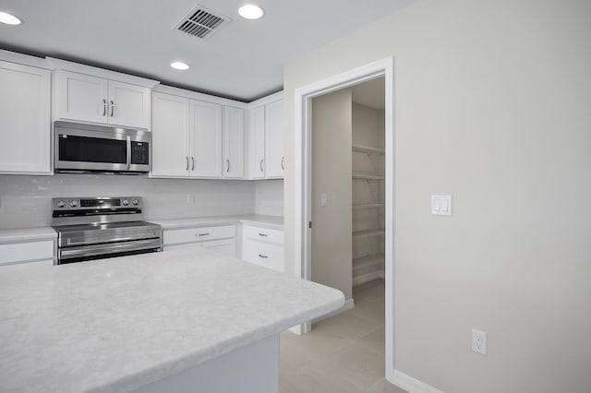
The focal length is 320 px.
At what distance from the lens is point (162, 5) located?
6.64 ft

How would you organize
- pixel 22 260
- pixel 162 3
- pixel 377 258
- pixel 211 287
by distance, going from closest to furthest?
pixel 211 287 → pixel 162 3 → pixel 22 260 → pixel 377 258

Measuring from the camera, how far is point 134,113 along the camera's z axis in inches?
125

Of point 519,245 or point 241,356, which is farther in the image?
point 519,245

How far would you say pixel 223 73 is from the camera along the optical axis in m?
3.21

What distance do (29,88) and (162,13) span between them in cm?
149

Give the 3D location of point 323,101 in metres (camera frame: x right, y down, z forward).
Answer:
(0.27, -0.92, 3.14)

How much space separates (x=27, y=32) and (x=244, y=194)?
9.00 feet

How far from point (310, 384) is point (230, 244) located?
1931 mm

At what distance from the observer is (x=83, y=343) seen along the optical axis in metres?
0.69

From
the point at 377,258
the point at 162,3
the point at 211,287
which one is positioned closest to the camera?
the point at 211,287

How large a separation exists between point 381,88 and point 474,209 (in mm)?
2424

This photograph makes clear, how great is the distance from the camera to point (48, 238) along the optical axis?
2580 mm

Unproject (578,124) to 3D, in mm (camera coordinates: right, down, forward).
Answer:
(1224, -314, 1397)

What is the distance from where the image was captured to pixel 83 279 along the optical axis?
1.14 meters

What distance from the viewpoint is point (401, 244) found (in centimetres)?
206

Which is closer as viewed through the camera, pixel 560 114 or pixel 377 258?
pixel 560 114

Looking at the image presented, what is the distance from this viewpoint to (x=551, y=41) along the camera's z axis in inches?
58.0

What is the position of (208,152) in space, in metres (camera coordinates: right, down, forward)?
(-1.02, -0.51, 3.79)

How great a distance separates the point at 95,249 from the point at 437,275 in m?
2.69

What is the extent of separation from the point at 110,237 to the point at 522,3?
10.8 feet

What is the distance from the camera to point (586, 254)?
1386 mm

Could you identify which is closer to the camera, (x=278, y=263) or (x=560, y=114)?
(x=560, y=114)
